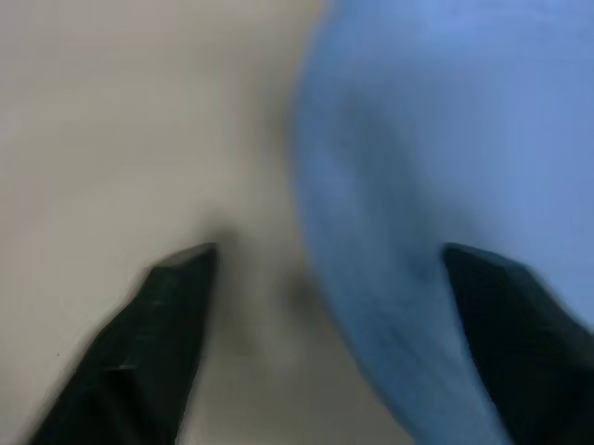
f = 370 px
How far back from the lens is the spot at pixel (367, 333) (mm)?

Close to 99 mm.

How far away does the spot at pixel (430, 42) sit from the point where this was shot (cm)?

Estimated at 12.9 cm.

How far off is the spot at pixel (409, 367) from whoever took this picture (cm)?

The depth is 9.5 cm.

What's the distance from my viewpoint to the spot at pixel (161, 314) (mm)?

67 mm.

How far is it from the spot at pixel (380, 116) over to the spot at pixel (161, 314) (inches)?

Estimated: 3.5 in.

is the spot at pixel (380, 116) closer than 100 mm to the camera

No

